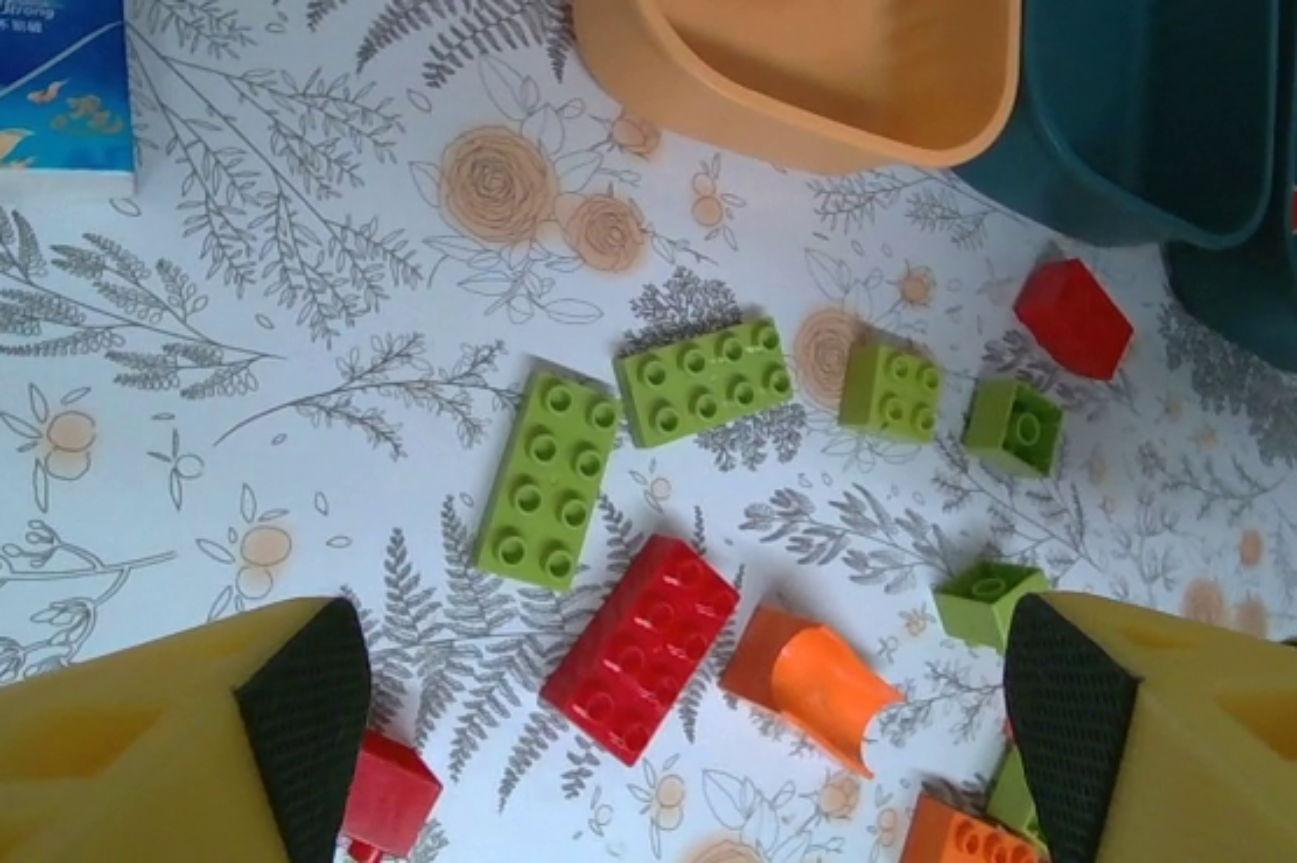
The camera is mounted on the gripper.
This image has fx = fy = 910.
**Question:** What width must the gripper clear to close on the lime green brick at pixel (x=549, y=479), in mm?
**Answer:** 32 mm

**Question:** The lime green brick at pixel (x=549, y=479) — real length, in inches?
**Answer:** 2.5 in

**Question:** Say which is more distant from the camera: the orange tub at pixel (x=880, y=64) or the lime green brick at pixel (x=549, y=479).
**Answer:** The orange tub

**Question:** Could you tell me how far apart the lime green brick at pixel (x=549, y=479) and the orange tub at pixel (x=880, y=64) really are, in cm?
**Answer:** 22.0 cm

